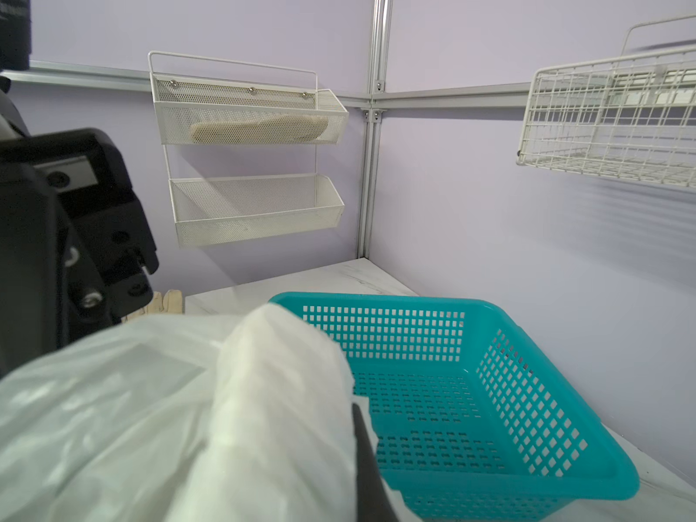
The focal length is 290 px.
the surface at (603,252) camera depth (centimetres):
40
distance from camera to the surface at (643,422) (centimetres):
39
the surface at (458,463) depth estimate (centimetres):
35
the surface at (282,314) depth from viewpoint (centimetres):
8
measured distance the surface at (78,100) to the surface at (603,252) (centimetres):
82
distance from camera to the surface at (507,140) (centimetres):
48
